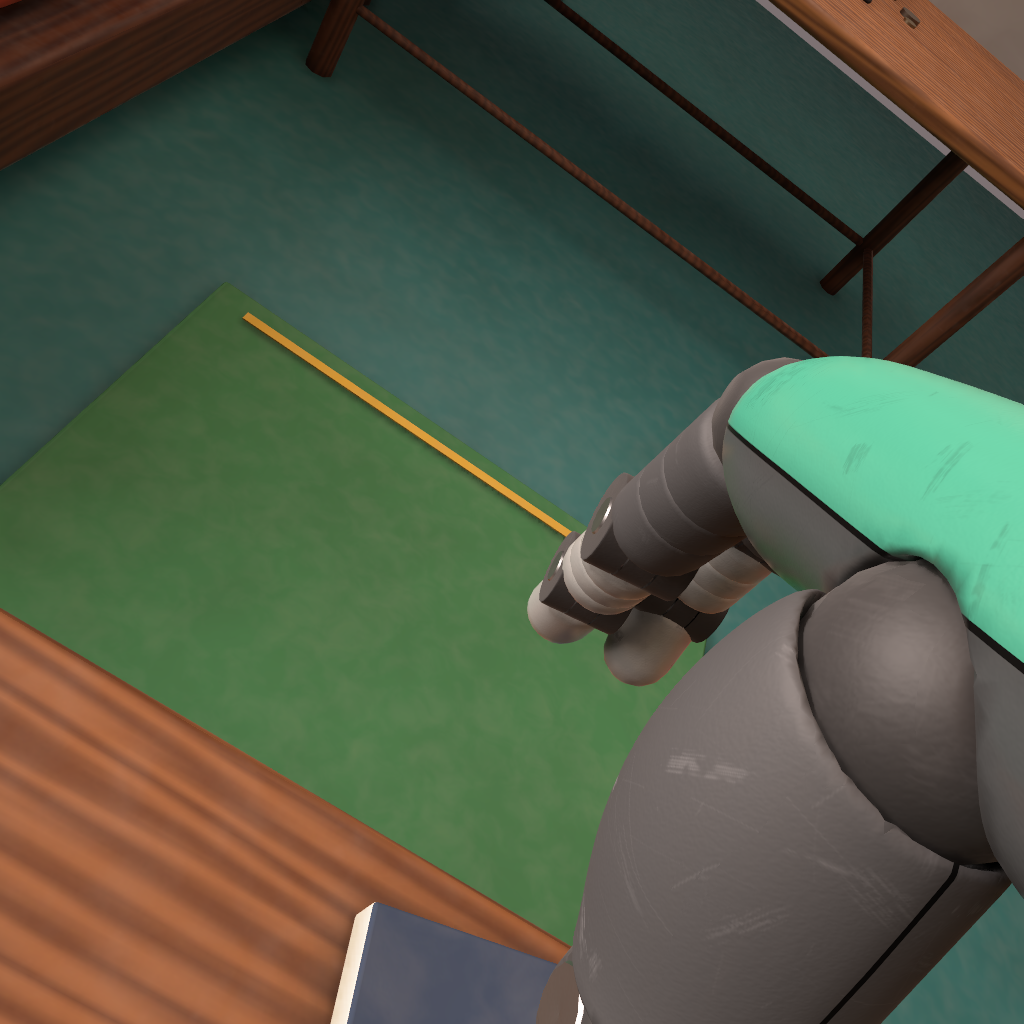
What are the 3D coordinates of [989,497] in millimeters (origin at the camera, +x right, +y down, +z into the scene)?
(46, -1, 92)

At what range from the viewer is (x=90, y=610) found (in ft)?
4.05

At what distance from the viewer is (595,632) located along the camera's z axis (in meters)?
1.69

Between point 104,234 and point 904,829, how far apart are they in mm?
1797

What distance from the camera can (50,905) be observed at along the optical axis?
575 mm

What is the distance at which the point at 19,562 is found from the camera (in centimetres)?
122.2

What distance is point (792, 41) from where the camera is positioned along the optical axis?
15.861 feet

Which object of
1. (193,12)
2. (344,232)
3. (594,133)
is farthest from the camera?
(594,133)

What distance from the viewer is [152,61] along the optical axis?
5.462 ft

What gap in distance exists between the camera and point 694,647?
5.898 ft

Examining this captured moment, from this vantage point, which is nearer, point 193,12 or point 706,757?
point 706,757

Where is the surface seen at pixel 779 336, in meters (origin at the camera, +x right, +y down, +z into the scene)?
(0.776, -0.509, 2.805)

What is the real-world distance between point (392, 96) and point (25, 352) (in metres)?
1.36

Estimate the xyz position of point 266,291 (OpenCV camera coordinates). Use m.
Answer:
(-0.452, -0.406, 1.781)

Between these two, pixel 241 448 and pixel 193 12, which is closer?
pixel 241 448

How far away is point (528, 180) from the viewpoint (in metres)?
2.55

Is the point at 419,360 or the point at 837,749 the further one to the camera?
the point at 419,360

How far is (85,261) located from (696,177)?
2.16 meters

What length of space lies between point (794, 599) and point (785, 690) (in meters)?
0.01

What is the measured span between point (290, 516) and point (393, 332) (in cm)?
56.2

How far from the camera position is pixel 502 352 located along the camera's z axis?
2.05m

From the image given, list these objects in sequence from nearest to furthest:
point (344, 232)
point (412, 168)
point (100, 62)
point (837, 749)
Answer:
point (837, 749) → point (100, 62) → point (344, 232) → point (412, 168)

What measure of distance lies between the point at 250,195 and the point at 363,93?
0.62 m
